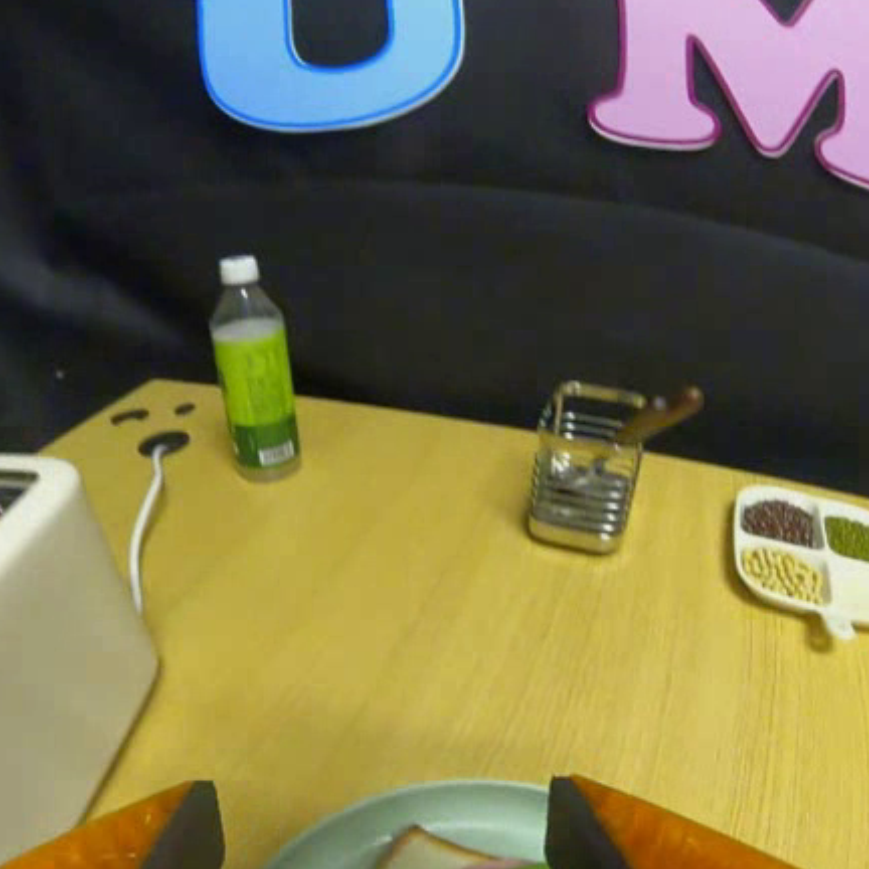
If only the left half of the picture were kept, would the green bottle located at (252,371) be cropped out? -> no
Should the operator aim the camera further left or right to push the green bottle located at (252,371) out of the frame sooner? -> right
